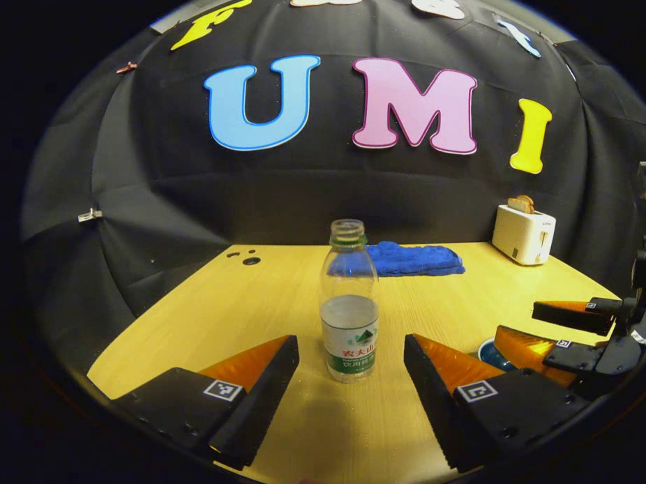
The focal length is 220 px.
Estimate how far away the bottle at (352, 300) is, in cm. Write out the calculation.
True size ~ 5.0 cm
Edges: (319, 300), (374, 300)
Apparent size = 374 - 319 = 55 px
Distance from the camera = focal length * true size / apparent size = 220 * 5.0 / 55 = 20.0 cm
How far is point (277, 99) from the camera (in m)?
0.46
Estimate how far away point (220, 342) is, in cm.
28.4
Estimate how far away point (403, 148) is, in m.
0.54
